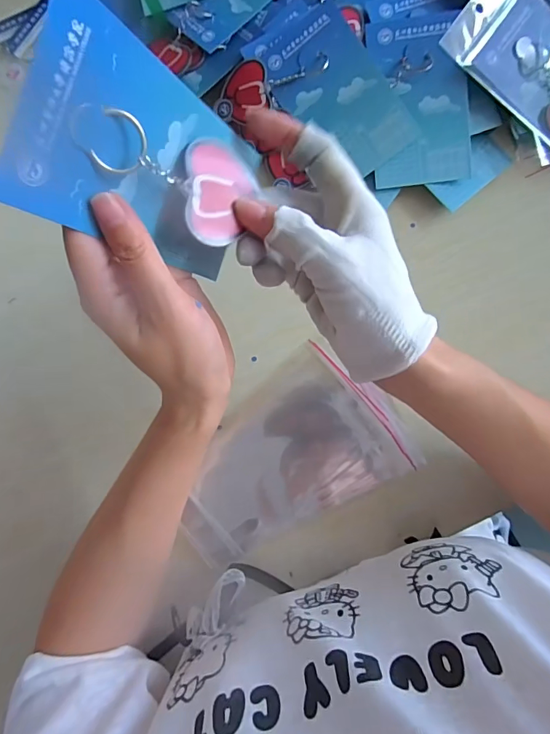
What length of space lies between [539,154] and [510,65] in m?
0.076

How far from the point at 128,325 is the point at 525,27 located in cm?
40.8

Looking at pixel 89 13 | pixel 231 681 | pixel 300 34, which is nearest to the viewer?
pixel 89 13

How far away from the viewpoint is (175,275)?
0.230 meters

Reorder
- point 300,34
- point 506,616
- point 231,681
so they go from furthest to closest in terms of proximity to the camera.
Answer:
point 300,34, point 231,681, point 506,616

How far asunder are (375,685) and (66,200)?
25.0cm

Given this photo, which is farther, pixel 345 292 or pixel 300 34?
pixel 300 34

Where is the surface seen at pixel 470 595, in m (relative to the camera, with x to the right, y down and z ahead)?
(0.100, 0.116, 0.226)

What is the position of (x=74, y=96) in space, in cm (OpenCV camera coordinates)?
(-7.5, -10.2, 15.4)

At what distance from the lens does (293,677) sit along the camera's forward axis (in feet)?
0.746

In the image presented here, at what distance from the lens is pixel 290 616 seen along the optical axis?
0.260 m

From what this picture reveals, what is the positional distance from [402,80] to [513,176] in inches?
4.98

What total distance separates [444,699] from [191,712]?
5.15 inches

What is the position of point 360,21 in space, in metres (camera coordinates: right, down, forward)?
(0.073, -0.296, 0.353)

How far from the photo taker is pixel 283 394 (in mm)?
375

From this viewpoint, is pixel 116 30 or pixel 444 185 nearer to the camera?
pixel 116 30

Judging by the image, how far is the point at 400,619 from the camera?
234 mm

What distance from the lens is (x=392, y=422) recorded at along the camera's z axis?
359 millimetres

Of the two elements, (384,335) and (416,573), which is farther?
(416,573)

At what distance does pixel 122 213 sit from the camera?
183mm

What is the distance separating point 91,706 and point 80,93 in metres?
0.314

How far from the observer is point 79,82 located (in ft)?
0.501

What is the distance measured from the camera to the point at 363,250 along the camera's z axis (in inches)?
8.28
